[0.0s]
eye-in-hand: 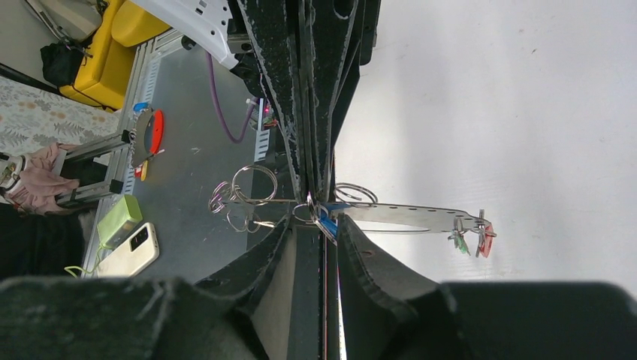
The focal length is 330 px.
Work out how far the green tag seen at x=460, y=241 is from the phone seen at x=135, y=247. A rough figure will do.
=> 58 cm.
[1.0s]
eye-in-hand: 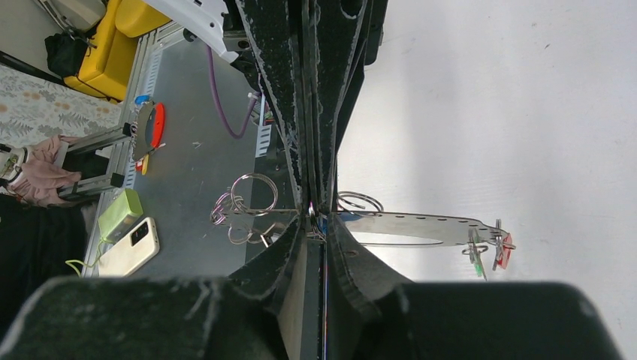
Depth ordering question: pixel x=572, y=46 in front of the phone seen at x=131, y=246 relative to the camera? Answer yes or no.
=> Yes.
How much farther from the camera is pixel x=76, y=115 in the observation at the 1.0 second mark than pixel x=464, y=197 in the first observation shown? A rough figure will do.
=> 178 cm.
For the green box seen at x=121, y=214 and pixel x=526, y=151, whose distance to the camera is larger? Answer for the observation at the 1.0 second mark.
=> The green box seen at x=121, y=214.
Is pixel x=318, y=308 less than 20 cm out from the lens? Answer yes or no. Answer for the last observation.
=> No.
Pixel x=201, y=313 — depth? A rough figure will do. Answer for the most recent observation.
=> 3 cm.
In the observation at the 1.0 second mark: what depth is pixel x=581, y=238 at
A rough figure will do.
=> 31 cm.
